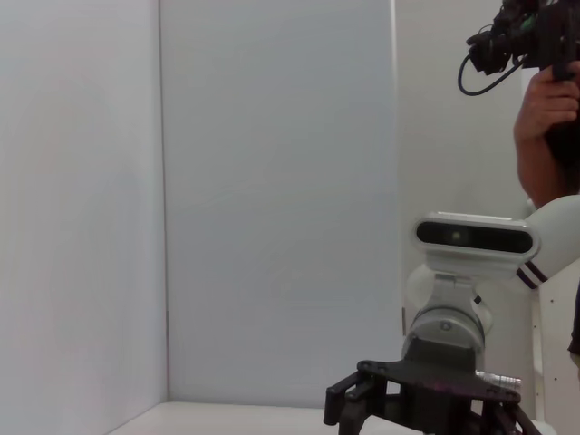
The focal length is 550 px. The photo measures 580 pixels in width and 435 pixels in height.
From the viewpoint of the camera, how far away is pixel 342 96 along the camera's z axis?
788 mm

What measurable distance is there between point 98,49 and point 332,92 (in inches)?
12.48

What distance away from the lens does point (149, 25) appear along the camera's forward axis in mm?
819

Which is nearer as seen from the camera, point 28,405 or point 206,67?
point 28,405

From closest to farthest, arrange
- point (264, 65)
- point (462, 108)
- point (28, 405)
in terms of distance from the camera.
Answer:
point (28, 405), point (264, 65), point (462, 108)

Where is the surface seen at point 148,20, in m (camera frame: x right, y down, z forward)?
(-0.200, -0.294, 0.819)

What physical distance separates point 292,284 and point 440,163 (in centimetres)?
57.8

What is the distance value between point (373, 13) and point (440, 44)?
50.3cm

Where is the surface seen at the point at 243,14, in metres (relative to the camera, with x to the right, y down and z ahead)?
(-0.060, -0.304, 0.824)

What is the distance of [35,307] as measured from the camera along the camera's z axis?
59.7 cm

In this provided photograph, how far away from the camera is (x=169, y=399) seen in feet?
2.810

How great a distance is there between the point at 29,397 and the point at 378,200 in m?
0.493

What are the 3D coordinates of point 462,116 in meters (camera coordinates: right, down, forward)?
(0.389, -0.226, 1.212)

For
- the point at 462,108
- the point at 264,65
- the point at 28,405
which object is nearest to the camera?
the point at 28,405

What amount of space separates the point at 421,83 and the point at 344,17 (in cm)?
50.7

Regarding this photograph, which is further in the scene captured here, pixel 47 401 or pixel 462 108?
pixel 462 108

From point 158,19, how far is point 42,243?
413 mm

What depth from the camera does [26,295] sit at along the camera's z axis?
585 mm

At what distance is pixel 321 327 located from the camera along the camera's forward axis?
0.796 m

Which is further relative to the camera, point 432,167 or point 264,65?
point 432,167

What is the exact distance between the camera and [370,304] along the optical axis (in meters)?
0.779

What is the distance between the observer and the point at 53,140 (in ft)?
2.043

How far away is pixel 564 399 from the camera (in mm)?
1404
